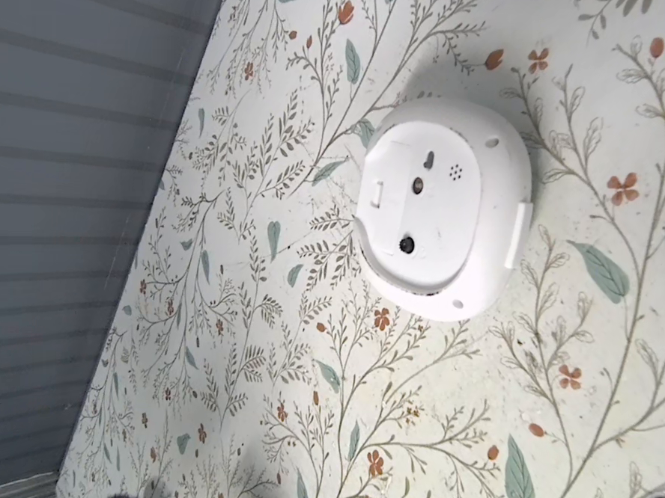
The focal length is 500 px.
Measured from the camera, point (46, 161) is 22.1 inches away.
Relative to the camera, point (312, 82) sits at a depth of 15.2 inches.
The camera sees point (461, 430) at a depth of 11.1 inches.
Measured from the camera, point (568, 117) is 9.1 inches away.
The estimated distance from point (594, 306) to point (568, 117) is 3.4 inches.
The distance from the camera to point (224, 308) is 19.2 inches.
